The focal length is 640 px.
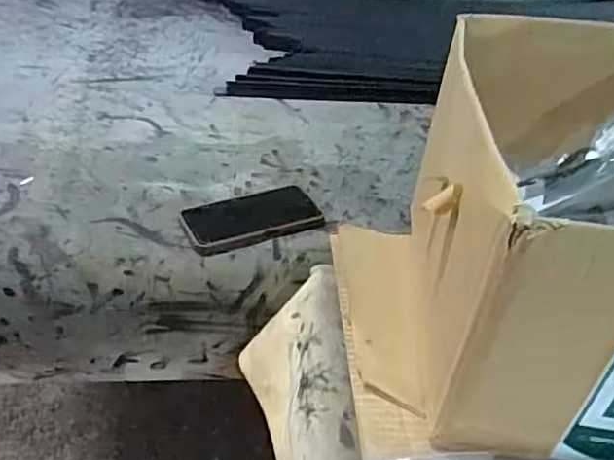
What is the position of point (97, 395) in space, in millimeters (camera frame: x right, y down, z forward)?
(-478, 379, 1443)

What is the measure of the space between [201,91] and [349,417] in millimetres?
651

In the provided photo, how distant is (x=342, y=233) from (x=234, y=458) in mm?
843

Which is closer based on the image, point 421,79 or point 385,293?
point 385,293

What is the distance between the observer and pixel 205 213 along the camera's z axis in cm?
77.2

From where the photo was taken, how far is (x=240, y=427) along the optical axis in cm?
141.2

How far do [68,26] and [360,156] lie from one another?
0.657 meters

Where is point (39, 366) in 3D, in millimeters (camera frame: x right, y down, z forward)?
(-329, 168, 770)

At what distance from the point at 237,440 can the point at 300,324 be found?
0.831 m

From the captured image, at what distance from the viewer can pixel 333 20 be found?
49.96 inches

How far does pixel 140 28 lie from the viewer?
1.238 m

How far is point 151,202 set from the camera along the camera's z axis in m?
0.786

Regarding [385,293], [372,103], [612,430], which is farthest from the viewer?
[372,103]

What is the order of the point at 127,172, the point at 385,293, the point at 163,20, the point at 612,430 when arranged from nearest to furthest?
1. the point at 612,430
2. the point at 385,293
3. the point at 127,172
4. the point at 163,20

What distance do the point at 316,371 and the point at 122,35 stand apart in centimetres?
84.9

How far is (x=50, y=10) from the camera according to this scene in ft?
4.080

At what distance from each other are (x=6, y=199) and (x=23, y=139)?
141mm

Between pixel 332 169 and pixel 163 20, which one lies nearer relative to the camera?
pixel 332 169

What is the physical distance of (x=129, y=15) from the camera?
1.282 meters

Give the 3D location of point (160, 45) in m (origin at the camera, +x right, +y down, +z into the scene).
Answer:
(-0.277, -0.349, 1.188)

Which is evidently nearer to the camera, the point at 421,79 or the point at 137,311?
the point at 137,311

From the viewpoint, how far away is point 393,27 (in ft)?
4.037

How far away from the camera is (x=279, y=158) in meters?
0.903
